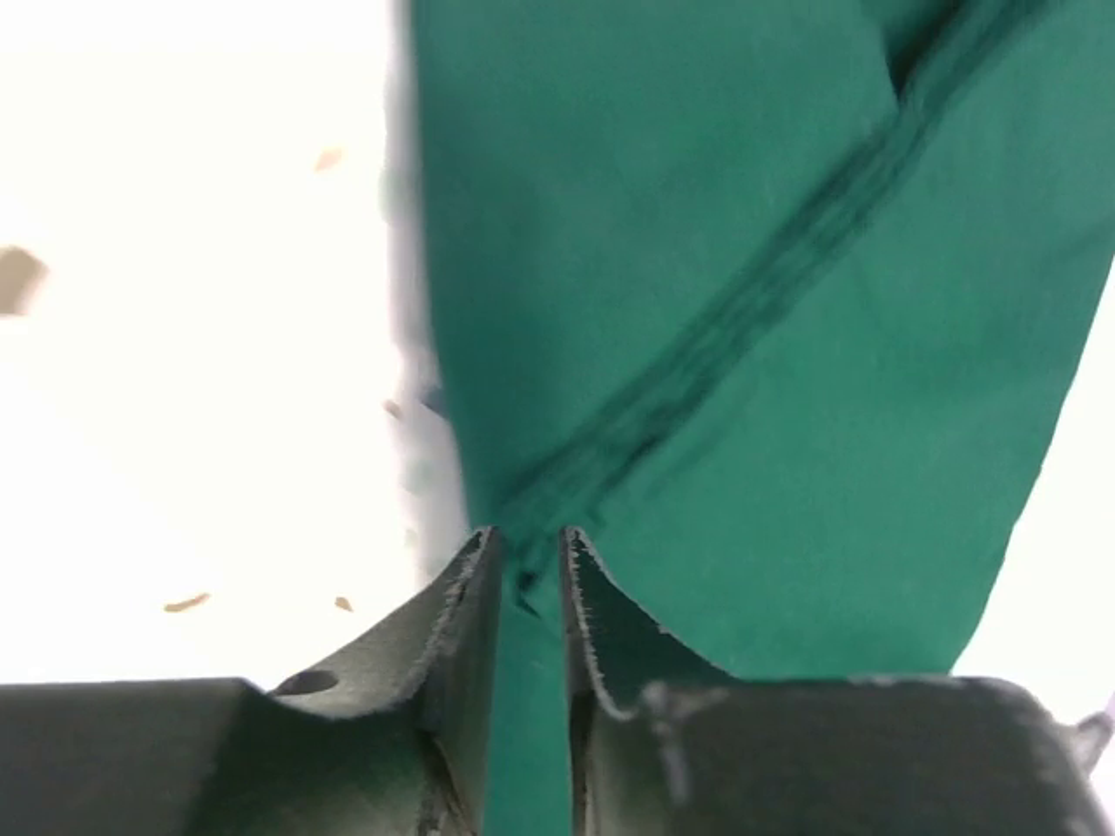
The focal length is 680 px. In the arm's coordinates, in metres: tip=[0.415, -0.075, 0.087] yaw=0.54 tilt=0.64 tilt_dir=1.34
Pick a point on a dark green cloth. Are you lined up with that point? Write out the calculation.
Dark green cloth: pixel (769, 256)
Spot straight below the gripper: (428, 419)
Offset right in the image ~ 0.106 m
Offset up in the image ~ 0.046 m
Image right, in the arm's axes = (cos(yaw), sin(yaw)) = (cos(0.54), sin(0.54)) = (0.858, 0.514)
Image up, in the arm's axes = (-sin(yaw), cos(yaw)) = (-0.514, 0.858)
Move = offset right * image right + offset up * image up = 0.106 * (0.858, 0.514) + 0.046 * (-0.514, 0.858) = (0.067, 0.094) m
Goal = tip + move = (0.415, -0.075) + (0.067, 0.094) = (0.482, 0.019) m
Length of the move = sqrt(0.067**2 + 0.094**2) = 0.115 m
Lined up (within 0.02 m)? 0.115 >= 0.02, so no
